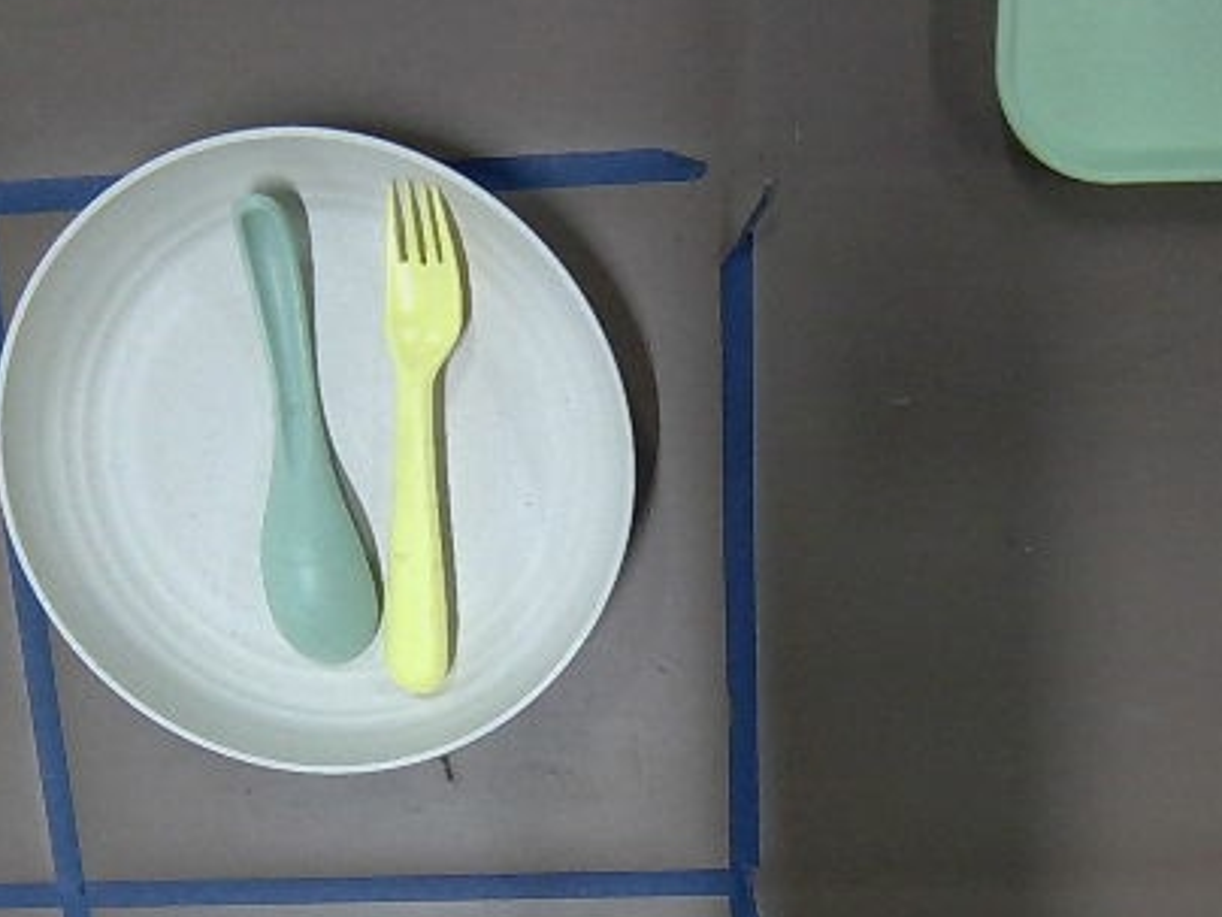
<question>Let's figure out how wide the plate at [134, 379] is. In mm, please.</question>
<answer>200 millimetres</answer>
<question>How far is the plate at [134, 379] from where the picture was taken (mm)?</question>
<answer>455 millimetres</answer>
